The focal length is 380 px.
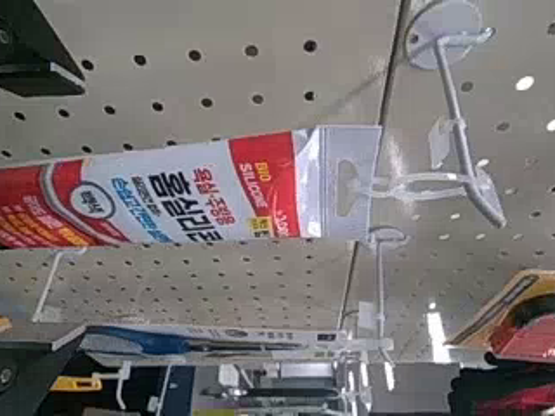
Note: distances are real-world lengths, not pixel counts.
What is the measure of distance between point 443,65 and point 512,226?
0.19 m

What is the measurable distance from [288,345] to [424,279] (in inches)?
6.85

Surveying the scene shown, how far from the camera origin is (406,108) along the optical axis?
215mm

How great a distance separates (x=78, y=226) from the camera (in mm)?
135

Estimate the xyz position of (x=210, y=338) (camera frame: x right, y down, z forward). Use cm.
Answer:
(-5.0, 9.7, 27.4)

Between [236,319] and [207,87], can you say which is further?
[236,319]

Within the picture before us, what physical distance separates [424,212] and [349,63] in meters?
0.14

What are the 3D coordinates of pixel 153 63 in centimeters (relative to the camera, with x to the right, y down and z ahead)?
(-6.5, -7.5, 19.2)

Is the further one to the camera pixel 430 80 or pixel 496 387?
pixel 496 387

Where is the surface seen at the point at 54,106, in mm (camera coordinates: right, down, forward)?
(-131, -60, 213)

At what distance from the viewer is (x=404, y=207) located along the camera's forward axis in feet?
0.94

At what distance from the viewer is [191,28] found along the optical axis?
17.9cm

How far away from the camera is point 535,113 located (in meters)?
0.22

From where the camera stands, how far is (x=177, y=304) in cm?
43.0

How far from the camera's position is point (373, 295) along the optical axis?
16.12 inches

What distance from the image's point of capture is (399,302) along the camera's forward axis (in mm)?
424

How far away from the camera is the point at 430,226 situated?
12.00 inches

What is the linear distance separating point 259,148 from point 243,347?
7.97 inches

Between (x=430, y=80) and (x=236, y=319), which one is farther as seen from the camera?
(x=236, y=319)

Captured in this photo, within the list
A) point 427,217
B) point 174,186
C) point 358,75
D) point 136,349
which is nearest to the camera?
point 174,186

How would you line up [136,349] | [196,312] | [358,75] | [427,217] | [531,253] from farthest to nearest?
[196,312] > [531,253] > [427,217] > [136,349] > [358,75]

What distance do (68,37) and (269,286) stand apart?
28.7cm

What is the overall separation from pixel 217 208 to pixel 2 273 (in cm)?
37.1
